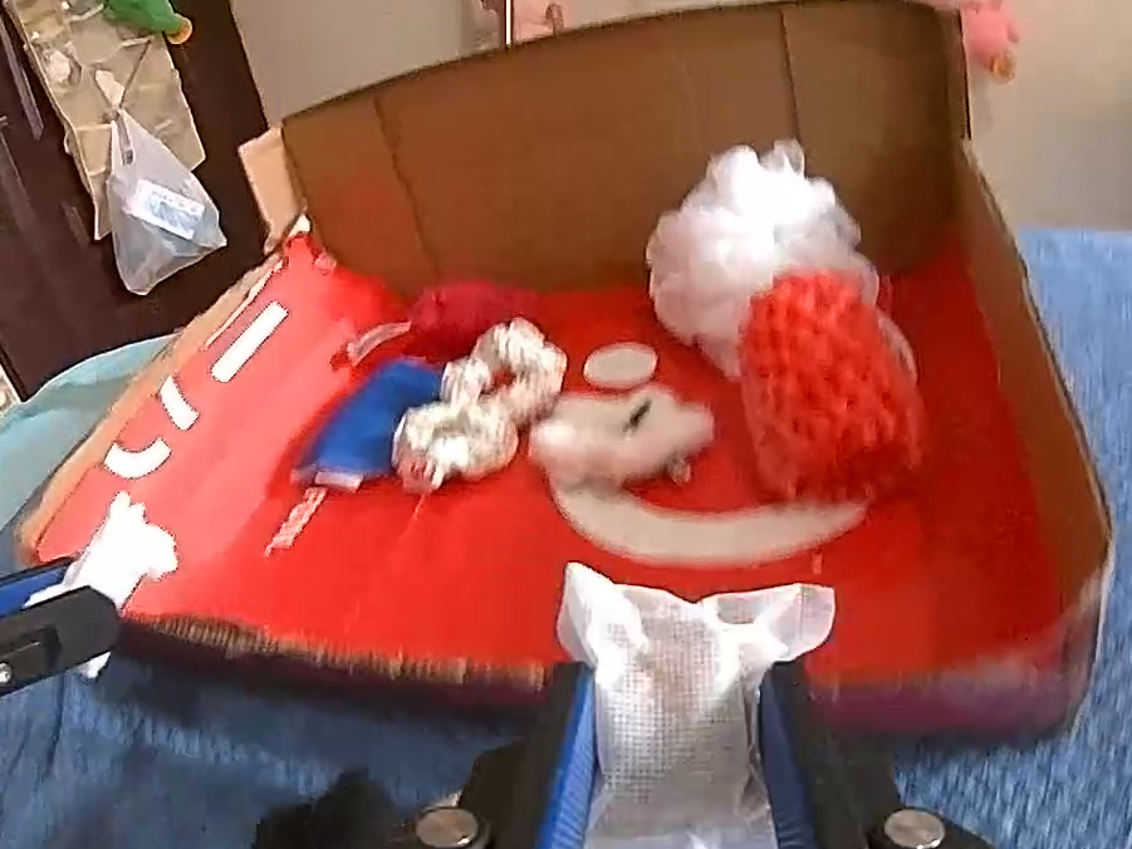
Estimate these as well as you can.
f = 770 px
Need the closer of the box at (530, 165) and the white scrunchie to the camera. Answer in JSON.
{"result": "white scrunchie"}
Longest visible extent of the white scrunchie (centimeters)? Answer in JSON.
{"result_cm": 8.1}
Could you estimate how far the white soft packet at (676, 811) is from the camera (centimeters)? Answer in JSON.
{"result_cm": 11.7}
